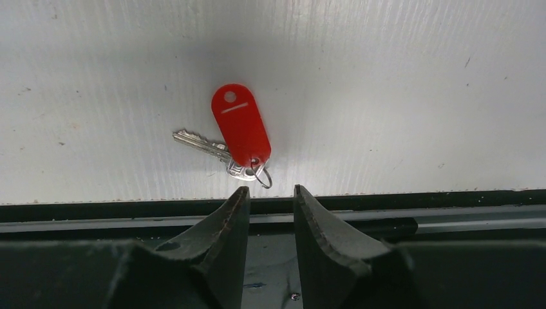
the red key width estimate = 0.9 in
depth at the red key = 5.6 in
